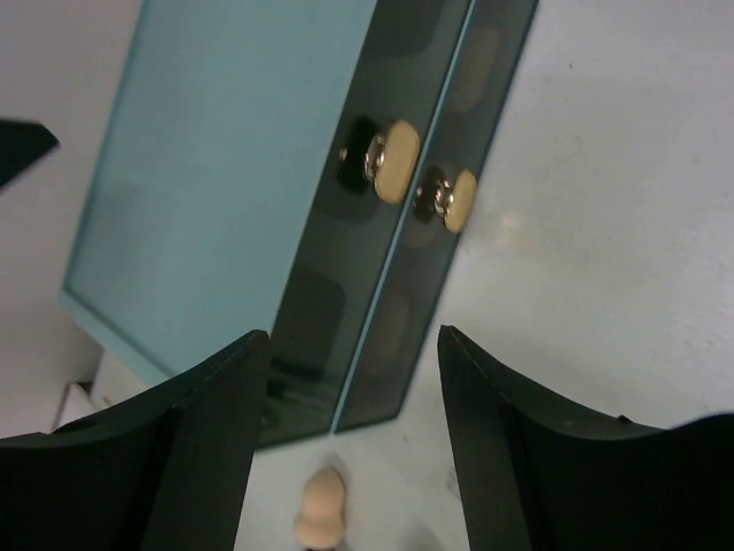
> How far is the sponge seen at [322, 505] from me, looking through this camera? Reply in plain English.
Looks like 34.7cm.
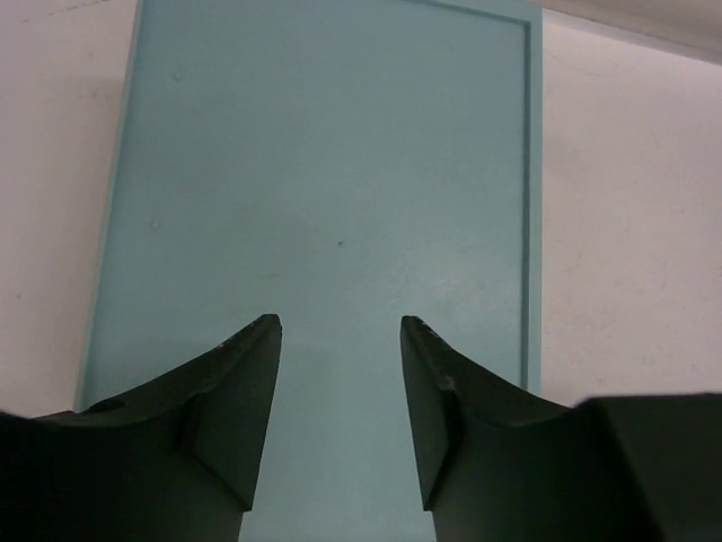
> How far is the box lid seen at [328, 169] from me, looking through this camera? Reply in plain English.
Looks like 23.3cm.
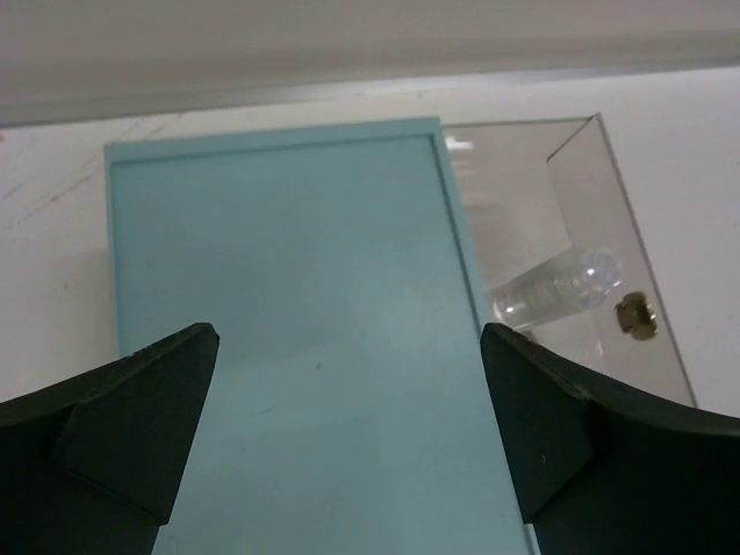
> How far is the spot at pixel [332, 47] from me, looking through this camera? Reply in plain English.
Looks like 47.6cm.
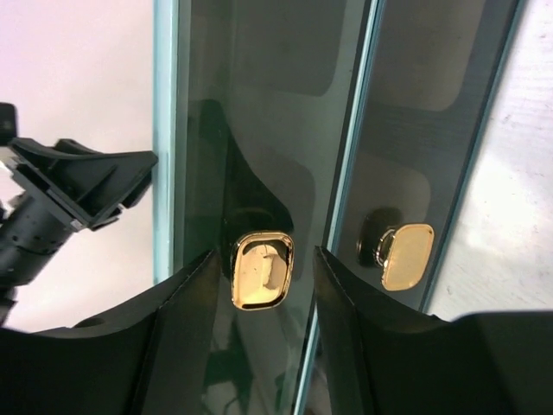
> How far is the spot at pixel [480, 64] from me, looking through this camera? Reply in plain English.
Looks like 16.5cm.
